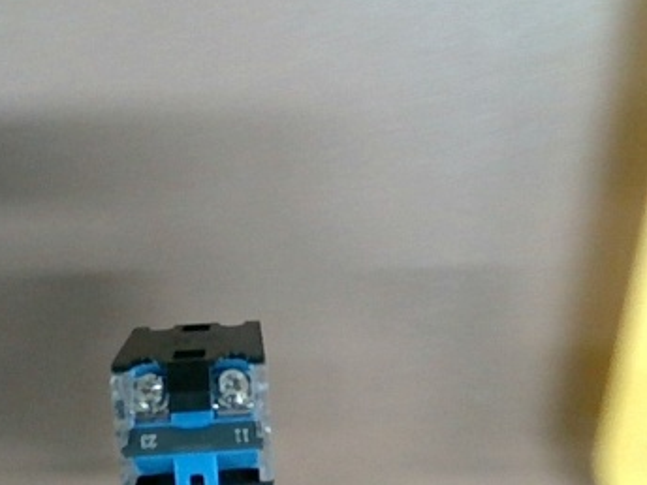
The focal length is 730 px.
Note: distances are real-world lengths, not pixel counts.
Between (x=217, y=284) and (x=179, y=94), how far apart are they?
6.6cm

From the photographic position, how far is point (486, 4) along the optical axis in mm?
238

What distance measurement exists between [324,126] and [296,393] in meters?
0.10

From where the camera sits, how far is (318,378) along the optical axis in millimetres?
265

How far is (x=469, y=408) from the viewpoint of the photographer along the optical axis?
10.67 inches

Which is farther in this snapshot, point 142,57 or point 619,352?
point 619,352

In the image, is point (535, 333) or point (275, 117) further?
point (535, 333)

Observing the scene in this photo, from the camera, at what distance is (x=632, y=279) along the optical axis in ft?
0.86

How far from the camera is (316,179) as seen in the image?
0.814ft

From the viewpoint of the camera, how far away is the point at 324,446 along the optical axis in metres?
0.27

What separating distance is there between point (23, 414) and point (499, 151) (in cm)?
19.6

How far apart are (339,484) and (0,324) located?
14.0cm

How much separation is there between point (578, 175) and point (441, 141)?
0.05m

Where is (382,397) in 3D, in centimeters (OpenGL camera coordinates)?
(2.1, -5.7, -26.8)

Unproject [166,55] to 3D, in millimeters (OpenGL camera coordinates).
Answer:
(-51, 61, -236)

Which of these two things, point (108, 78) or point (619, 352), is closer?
point (108, 78)

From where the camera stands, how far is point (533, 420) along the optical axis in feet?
0.90

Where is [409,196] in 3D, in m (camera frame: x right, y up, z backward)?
(0.028, 0.015, -0.251)

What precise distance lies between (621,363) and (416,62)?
11.9 centimetres

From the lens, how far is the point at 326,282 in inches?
10.11

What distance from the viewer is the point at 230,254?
25.2 centimetres
